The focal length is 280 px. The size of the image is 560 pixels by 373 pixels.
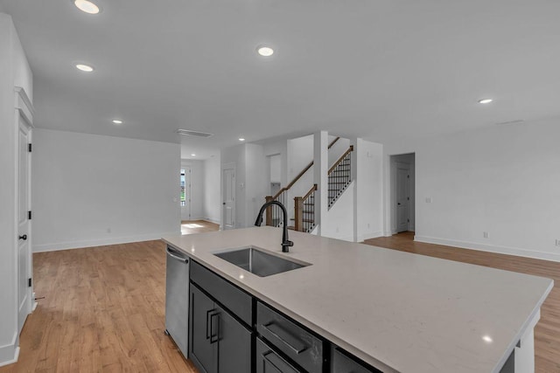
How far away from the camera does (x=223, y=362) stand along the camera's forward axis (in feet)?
5.00

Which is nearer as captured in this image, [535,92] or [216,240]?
[216,240]

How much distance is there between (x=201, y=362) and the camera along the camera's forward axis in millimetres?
1800

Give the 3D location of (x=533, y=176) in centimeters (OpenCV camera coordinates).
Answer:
(469, -19, 509)

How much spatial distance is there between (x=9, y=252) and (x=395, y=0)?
3.29 metres

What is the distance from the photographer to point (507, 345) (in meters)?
0.75

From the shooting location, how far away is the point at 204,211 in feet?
36.7

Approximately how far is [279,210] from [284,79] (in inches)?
171

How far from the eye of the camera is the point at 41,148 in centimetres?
558

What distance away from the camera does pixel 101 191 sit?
6.19 meters

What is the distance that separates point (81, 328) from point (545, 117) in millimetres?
7278

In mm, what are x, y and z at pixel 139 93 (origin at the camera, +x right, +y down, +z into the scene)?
(-1794, -1185, 3514)

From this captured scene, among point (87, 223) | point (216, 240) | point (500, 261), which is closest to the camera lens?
point (216, 240)

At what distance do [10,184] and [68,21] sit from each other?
1304mm

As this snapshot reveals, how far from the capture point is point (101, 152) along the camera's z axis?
6.20m

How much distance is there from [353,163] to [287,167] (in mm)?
1595

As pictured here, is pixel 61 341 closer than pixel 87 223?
Yes

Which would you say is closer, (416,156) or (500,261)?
(500,261)

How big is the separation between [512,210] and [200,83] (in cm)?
606

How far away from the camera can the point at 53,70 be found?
2.85m

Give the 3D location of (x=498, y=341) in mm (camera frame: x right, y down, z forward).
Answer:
(615, 439, 775)

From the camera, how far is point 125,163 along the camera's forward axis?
21.3 feet

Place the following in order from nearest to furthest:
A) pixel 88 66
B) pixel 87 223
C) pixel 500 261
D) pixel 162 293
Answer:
pixel 88 66 < pixel 162 293 < pixel 500 261 < pixel 87 223
